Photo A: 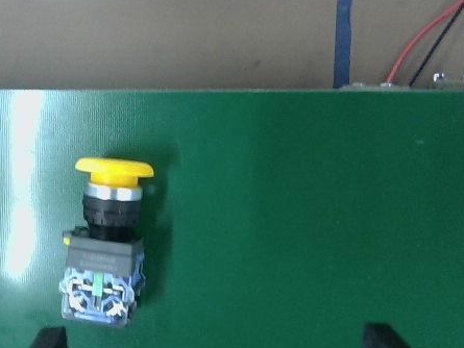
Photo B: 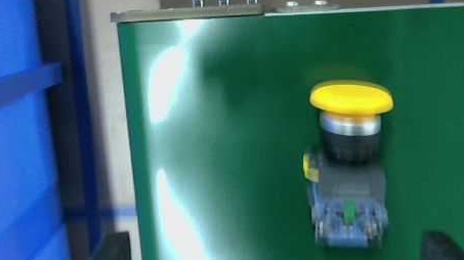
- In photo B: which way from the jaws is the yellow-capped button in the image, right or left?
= right
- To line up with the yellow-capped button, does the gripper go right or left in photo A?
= left
